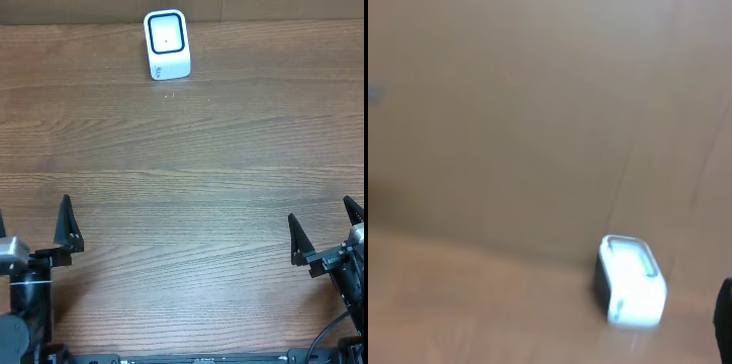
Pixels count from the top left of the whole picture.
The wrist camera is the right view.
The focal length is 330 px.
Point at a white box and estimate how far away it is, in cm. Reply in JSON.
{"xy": [633, 280], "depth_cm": 51.1}
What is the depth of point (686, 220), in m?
0.636
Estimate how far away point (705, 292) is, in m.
0.650
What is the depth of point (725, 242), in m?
0.641
